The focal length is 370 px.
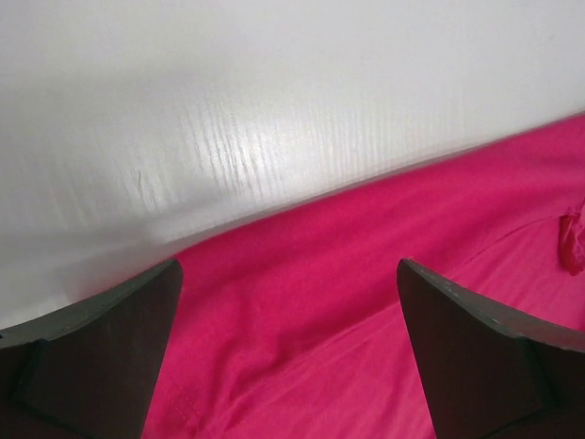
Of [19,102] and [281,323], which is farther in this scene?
[281,323]

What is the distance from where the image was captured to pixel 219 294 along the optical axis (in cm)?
17.2

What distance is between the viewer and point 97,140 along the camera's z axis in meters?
0.136

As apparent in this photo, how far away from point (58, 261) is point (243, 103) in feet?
0.320

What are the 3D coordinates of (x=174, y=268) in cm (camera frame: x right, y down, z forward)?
(-4.6, 1.9, 14.3)

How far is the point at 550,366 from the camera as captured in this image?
6.1cm

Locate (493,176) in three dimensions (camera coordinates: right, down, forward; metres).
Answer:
(0.143, -0.031, 0.263)

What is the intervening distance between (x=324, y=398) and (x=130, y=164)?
0.179 meters

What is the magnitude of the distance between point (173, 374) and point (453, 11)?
0.247m

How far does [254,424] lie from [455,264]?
0.171 m

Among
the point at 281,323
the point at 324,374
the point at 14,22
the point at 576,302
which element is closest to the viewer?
the point at 14,22

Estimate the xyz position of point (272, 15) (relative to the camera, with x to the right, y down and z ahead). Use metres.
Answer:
(-0.009, -0.088, 0.160)

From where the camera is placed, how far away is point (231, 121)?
6.34 inches

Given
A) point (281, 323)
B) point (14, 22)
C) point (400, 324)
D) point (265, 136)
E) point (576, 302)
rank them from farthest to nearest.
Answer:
1. point (576, 302)
2. point (400, 324)
3. point (281, 323)
4. point (265, 136)
5. point (14, 22)

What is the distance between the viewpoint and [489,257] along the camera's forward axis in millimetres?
291

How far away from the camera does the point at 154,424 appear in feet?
0.568

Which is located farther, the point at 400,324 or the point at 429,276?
the point at 400,324

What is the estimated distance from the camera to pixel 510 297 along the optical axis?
0.330 m

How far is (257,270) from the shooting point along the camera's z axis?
0.599 ft

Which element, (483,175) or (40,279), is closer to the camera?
(40,279)

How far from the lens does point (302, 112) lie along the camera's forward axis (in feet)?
0.585

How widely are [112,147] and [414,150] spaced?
0.166 meters

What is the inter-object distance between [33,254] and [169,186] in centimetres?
5.5
